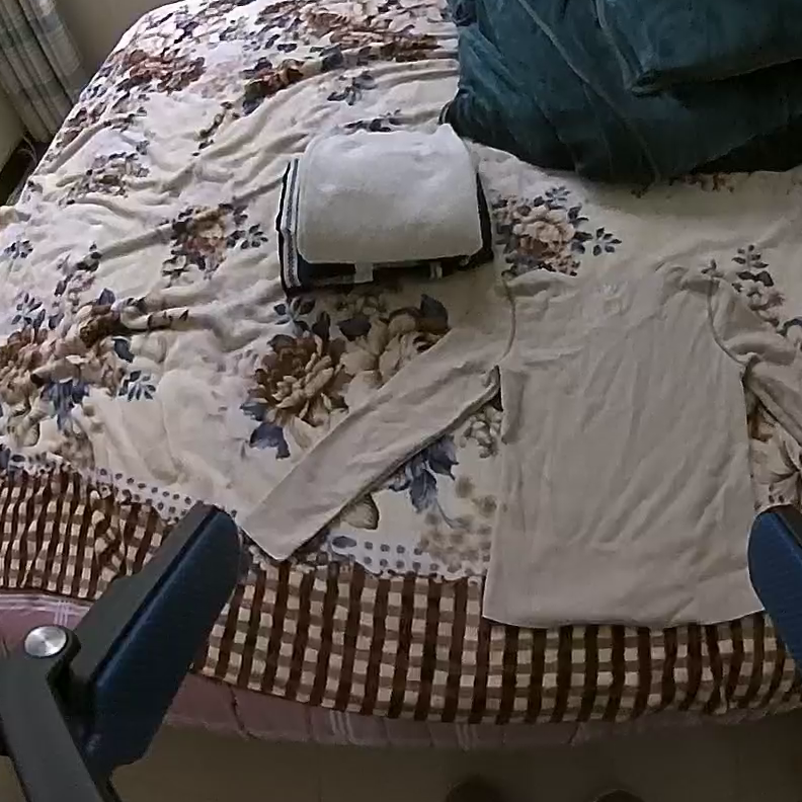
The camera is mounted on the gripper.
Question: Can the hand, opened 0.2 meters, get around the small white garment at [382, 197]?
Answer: No

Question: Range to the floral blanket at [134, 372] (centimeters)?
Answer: 89.2 centimeters

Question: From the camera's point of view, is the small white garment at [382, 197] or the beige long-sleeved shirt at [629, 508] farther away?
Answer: The small white garment

